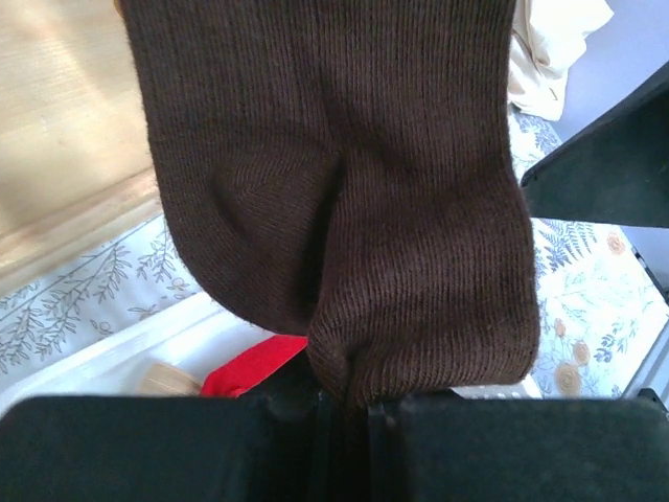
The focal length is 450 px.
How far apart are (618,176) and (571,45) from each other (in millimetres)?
488

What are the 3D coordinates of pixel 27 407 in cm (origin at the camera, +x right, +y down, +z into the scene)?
(-2.3, 1.2, 3.5)

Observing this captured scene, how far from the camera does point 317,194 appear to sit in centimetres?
9.9

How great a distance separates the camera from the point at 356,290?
0.276 ft

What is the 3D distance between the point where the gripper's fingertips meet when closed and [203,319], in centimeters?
21.6

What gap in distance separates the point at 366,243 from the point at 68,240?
257mm

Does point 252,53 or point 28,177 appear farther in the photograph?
point 28,177

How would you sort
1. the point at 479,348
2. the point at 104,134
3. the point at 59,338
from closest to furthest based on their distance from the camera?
the point at 479,348 → the point at 59,338 → the point at 104,134

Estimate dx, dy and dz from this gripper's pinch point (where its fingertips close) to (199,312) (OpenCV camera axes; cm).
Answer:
(-10.7, 2.5, 18.8)

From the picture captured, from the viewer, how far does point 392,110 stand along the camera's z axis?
85mm

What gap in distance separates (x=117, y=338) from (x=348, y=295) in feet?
0.912

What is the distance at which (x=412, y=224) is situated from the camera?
0.287 ft

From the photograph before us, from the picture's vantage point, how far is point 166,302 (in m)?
0.335

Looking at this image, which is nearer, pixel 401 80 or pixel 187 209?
pixel 401 80

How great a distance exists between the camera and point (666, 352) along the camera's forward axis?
0.547m

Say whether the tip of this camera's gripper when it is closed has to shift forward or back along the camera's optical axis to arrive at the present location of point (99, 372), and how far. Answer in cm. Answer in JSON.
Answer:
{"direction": "forward", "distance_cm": 14.9}

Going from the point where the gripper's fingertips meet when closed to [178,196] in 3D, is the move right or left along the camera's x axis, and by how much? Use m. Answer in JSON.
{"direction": "left", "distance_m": 0.042}

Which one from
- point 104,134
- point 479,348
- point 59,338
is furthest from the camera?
point 104,134

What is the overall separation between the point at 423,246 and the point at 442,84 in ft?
0.099

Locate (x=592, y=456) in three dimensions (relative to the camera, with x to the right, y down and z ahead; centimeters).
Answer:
(1.8, 1.4, 3.0)

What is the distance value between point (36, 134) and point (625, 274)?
2.123 ft

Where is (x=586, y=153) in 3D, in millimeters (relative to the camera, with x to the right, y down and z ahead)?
(70, -27, 119)

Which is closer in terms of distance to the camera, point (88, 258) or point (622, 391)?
point (88, 258)

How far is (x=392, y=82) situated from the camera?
83 millimetres

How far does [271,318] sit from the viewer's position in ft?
0.368

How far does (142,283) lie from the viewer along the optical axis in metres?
0.332

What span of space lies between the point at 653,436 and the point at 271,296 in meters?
0.088
